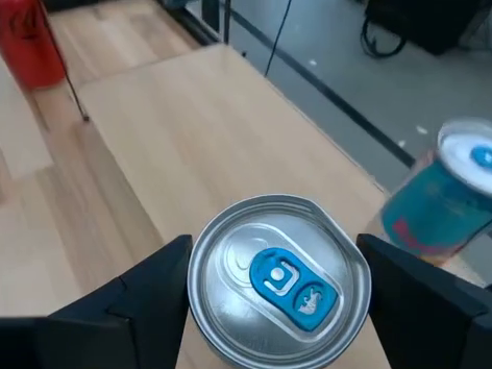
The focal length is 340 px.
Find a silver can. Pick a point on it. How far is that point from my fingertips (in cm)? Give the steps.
Where the fingertips would meet: at (280, 246), depth ≈ 10.9 cm
Silver can: at (278, 272), depth ≈ 9.3 cm
Ahead = object depth - fingertip depth = 9.3 - 10.9 = -1.6 cm
Right of the fingertips ≈ -0.2 cm
Down from the fingertips ≈ 0.5 cm
Straight-line distance = sqrt(ahead^2 + right^2 + down^2) = sqrt((-1.6)^2 + (-0.2)^2 + 0.5^2) = 1.7 cm
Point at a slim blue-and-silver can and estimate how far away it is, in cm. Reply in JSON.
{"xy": [477, 176], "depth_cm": 16.7}
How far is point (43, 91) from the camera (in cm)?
43.7
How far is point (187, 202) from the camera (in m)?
0.304
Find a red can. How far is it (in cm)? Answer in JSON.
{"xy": [15, 20], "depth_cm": 36.0}
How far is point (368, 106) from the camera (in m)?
1.805
